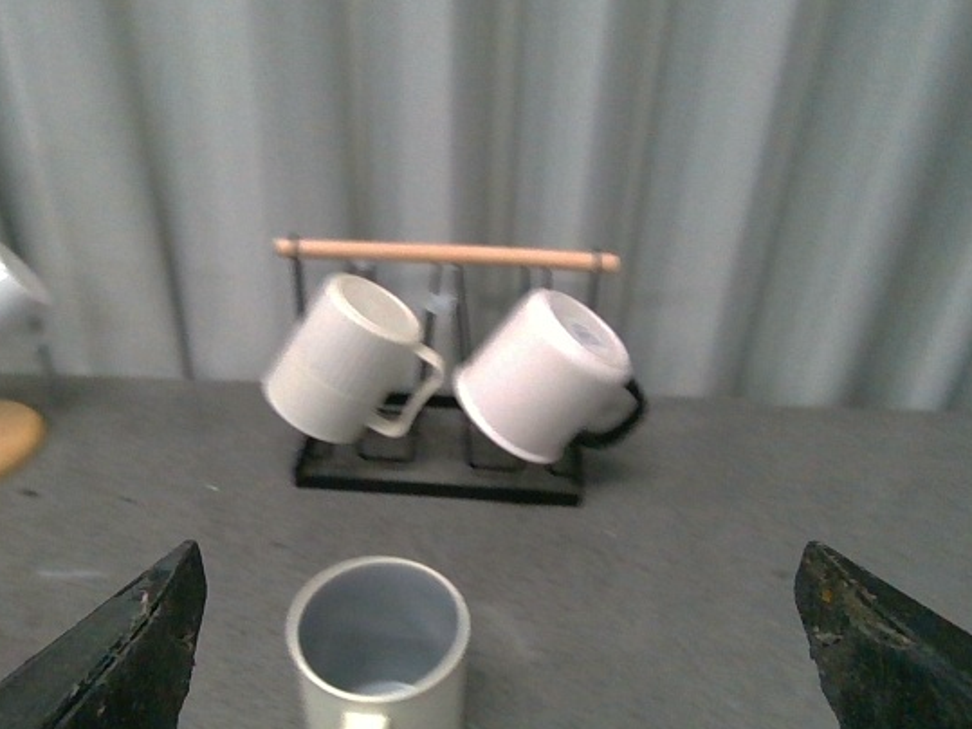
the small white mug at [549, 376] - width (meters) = 0.122
